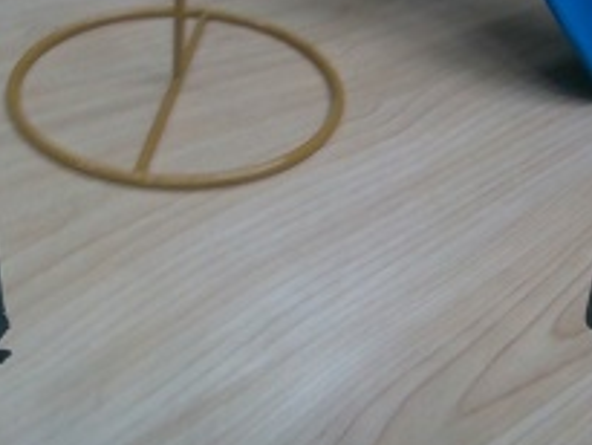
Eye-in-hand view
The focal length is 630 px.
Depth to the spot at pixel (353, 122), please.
29.6 cm
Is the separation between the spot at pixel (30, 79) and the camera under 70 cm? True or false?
True
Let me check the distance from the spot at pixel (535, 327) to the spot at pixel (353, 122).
12.4 cm
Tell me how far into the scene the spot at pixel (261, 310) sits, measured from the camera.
20.9 cm
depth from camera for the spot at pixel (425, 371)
20.0 cm
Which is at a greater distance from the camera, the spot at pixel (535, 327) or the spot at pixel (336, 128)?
The spot at pixel (336, 128)
